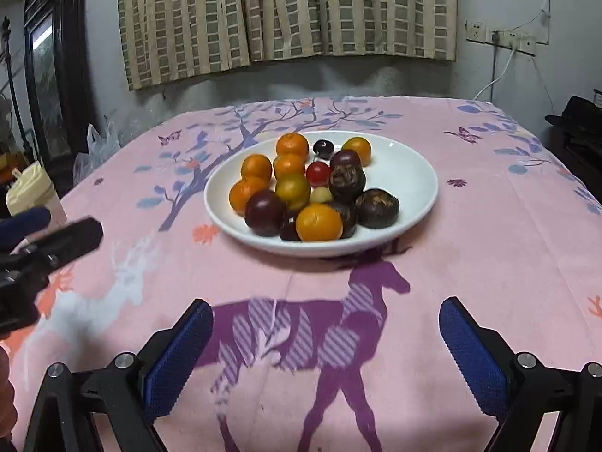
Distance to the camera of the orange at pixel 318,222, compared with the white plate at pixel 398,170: closer.
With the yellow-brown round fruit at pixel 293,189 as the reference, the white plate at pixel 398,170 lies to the right in the picture.
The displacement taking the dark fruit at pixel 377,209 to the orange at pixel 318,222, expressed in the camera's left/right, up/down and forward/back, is 2.0 inches to the left, 0.4 inches down and 1.8 inches back.
